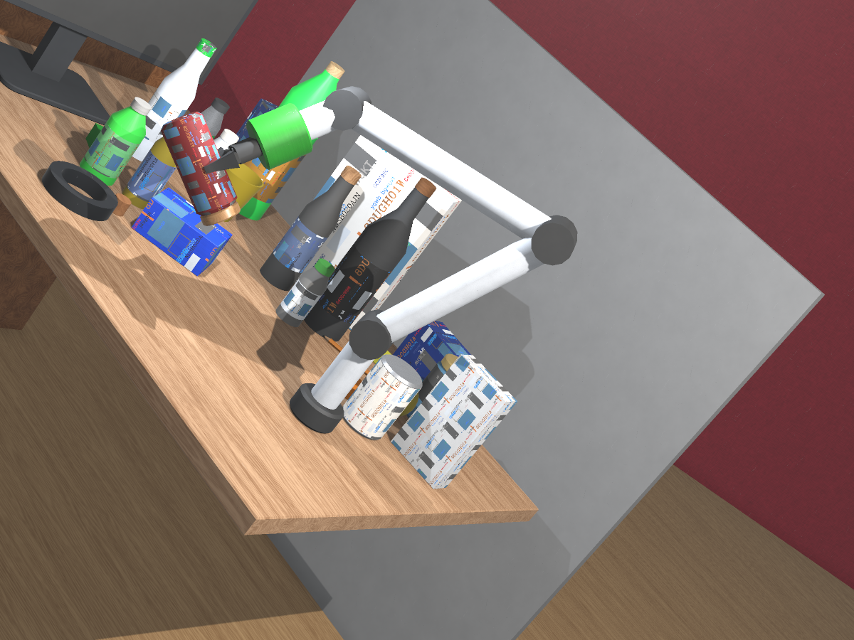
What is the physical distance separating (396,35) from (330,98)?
1.010m

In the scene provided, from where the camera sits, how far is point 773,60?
461.2cm

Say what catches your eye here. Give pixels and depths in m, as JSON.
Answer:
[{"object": "bottle", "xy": [150, 175], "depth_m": 2.087}]

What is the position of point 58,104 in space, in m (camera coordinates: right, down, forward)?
(-0.616, -0.359, 2.229)

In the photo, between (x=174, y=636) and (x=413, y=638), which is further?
(x=413, y=638)

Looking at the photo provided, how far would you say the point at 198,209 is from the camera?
1825 mm

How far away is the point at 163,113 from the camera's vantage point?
224.6 cm

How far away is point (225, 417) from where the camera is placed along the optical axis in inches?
68.07

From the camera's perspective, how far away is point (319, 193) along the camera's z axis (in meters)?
2.241

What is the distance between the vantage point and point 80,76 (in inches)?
94.52

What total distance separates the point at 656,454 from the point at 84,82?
122.2 centimetres

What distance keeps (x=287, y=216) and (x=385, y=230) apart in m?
0.857

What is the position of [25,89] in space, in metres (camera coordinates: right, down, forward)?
(-0.656, -0.376, 2.183)

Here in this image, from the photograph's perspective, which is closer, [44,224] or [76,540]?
[44,224]

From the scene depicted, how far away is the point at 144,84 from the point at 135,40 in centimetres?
31.0

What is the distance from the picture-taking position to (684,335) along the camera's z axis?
7.821 ft

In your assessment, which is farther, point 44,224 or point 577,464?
point 577,464

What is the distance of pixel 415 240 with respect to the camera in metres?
2.204
